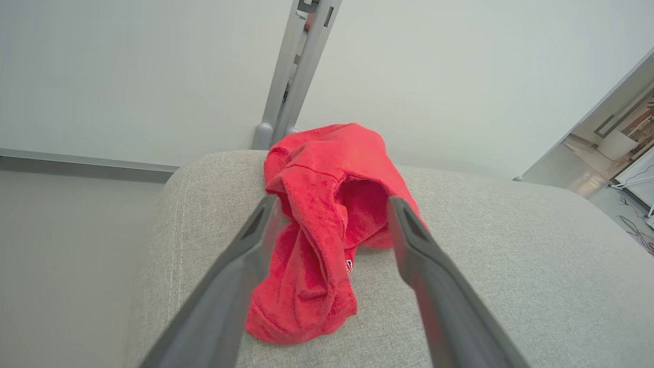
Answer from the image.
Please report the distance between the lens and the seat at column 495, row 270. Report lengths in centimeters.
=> 31.0
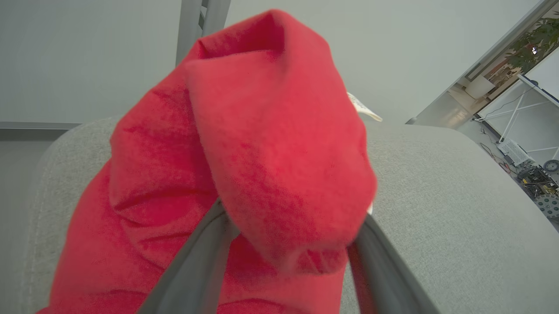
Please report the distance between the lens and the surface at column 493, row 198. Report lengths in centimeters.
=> 40.2
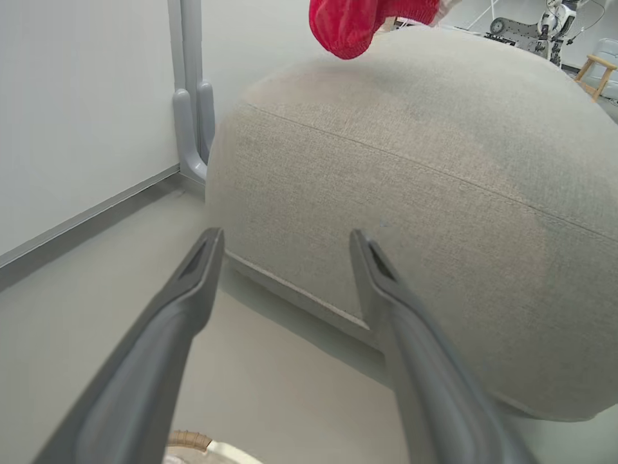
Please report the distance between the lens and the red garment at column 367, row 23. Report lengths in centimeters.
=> 33.1
